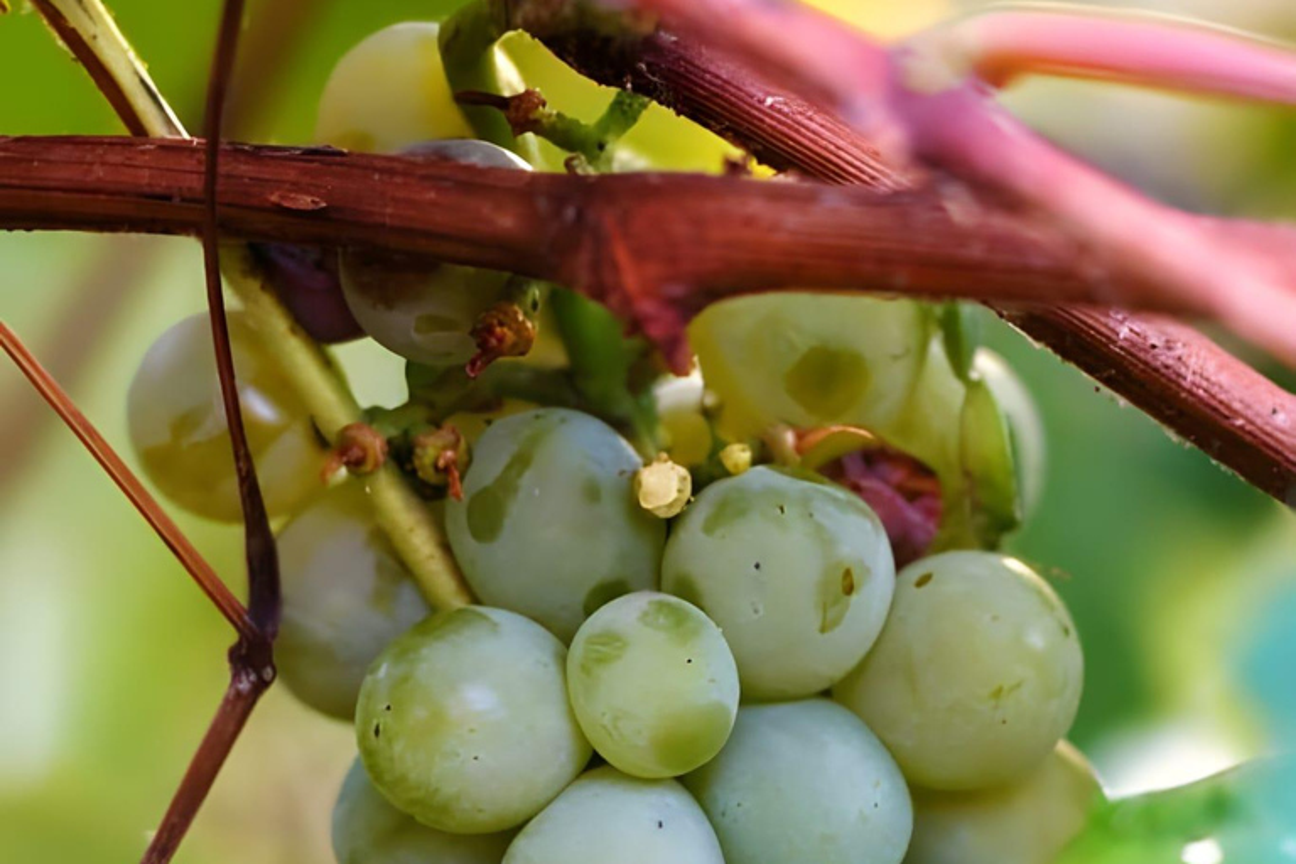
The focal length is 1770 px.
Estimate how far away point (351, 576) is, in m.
0.12
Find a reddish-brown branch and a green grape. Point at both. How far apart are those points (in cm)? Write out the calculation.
Reddish-brown branch: at (1067, 331), depth ≈ 11.0 cm
Green grape: at (969, 672), depth ≈ 11.4 cm
Offset in the image plane ≈ 2.2 cm
Depth offset = 11.4 − 11.0 = 0.4 cm
Total distance = √(offset in the image plane² + depth offset²) = √(2.2² + 0.4²) = 2.2 cm
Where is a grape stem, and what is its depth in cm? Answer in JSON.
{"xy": [566, 125], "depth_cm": 11.7}
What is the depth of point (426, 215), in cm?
9.9
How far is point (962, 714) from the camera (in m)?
0.11
